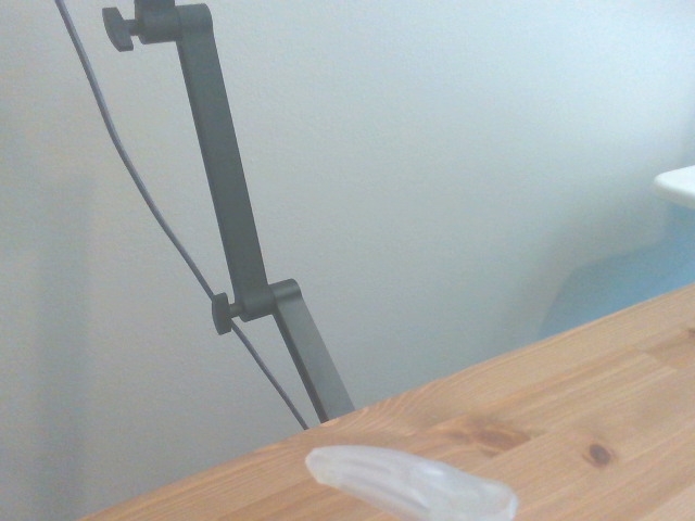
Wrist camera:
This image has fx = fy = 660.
What's the depth to the surface at (340,91)?
Answer:
Approx. 0.69 metres.
Which is farther from the spot the photo was taken from, the surface at (76,112) or the surface at (357,123)?
Answer:
The surface at (357,123).
Estimate how far the surface at (455,172) lies from the surface at (115,92) in the physical scene.
Answer:
Approx. 0.41 metres.
Depth reading at the surface at (455,172)?
Answer:
Approx. 0.80 metres.
Determine the additional camera distance of the surface at (282,379) over the surface at (115,92).
Answer:
Approx. 0.21 metres.
Is the camera more than 0.6 metres away from the surface at (651,244)? Yes or no?
Answer:
Yes.
how far the surface at (651,244) from the surface at (282,379)
Answer:
Approx. 0.64 metres.
